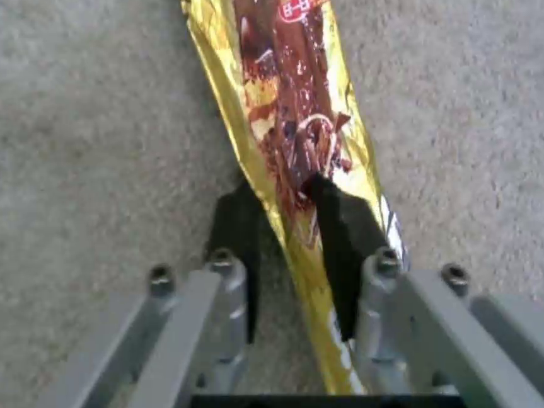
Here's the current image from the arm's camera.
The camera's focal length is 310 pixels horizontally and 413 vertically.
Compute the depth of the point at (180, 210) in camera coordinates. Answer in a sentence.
The camera is 11.6cm from the point at (180, 210).
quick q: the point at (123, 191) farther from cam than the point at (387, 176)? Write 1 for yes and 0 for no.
0
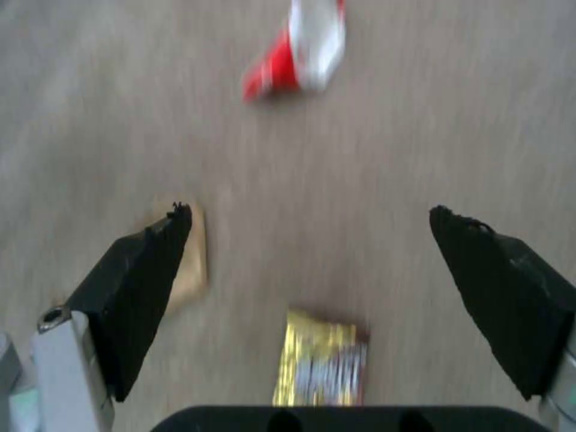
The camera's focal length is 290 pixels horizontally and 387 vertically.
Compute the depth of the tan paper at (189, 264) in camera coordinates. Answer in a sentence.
The camera is 30.4cm from the tan paper at (189, 264).
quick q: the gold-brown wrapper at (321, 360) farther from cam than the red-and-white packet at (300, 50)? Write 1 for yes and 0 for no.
0
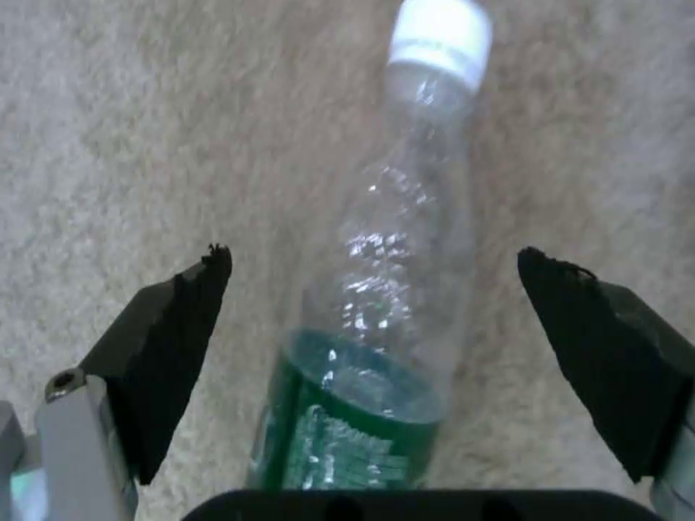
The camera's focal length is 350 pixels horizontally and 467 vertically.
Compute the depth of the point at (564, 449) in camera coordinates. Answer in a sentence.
The camera is 15.7cm from the point at (564, 449).
